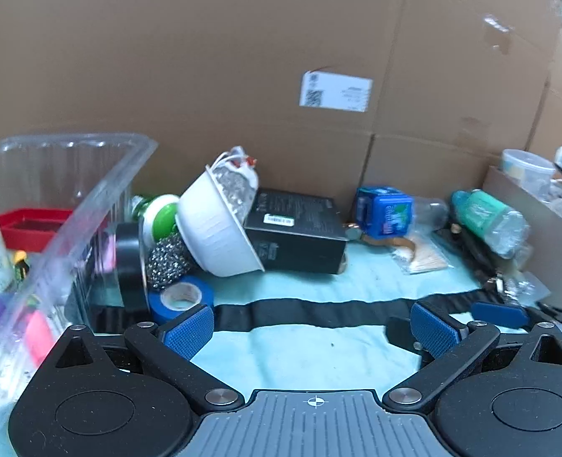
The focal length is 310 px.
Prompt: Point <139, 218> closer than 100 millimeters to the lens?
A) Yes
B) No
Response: B

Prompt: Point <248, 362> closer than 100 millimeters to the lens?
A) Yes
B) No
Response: B

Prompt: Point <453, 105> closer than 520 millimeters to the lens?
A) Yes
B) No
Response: A

